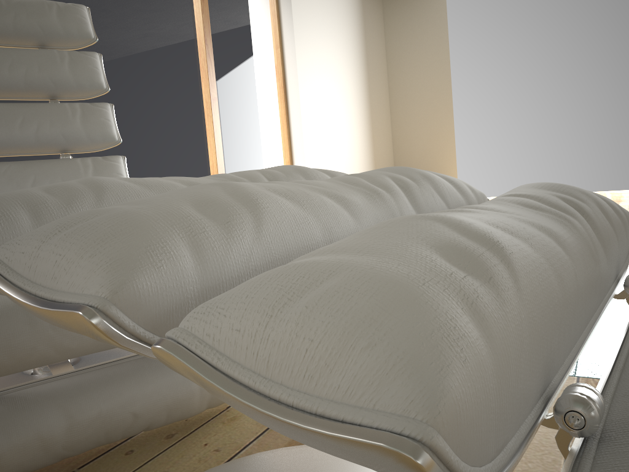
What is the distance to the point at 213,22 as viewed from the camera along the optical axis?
385cm

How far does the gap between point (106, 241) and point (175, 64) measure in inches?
137

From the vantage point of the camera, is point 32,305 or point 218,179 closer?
point 32,305

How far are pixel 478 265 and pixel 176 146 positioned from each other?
3.42m

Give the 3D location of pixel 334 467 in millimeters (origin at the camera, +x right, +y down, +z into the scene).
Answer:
(25, 308, 678)

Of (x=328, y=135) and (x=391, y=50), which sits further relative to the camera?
(x=391, y=50)

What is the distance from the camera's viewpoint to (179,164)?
11.5ft

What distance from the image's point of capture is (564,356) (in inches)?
12.2

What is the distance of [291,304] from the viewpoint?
0.68 feet

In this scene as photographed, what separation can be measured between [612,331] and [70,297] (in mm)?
1311

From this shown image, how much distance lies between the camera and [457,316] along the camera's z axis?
203 mm

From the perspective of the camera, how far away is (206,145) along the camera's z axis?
12.3 ft

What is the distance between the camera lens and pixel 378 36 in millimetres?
6153

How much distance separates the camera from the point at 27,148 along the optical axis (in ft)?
4.51

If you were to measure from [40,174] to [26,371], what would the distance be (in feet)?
1.53

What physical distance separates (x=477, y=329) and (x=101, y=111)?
4.76 ft

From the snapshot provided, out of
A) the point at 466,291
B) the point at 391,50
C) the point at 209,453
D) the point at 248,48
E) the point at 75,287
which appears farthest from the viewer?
the point at 391,50

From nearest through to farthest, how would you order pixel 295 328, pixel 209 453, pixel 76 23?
pixel 295 328 < pixel 209 453 < pixel 76 23

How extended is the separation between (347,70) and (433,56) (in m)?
1.26

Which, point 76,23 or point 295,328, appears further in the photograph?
point 76,23

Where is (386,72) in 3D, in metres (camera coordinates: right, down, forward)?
(0.84, -1.71, 6.35)

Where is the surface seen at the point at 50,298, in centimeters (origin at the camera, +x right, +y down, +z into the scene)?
(-13, 4, 27)

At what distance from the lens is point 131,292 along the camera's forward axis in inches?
10.2
